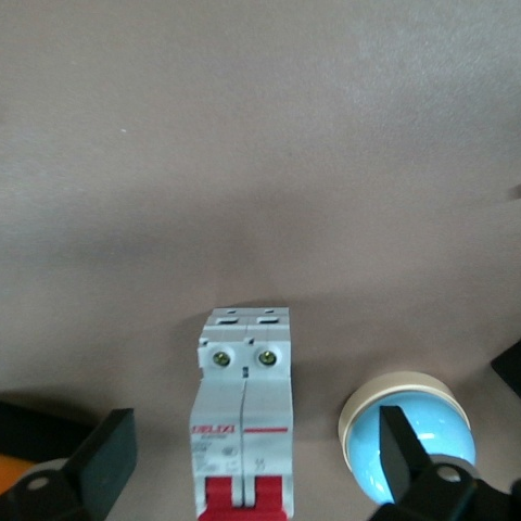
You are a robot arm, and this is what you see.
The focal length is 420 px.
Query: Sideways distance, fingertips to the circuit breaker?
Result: 0.4cm to the left
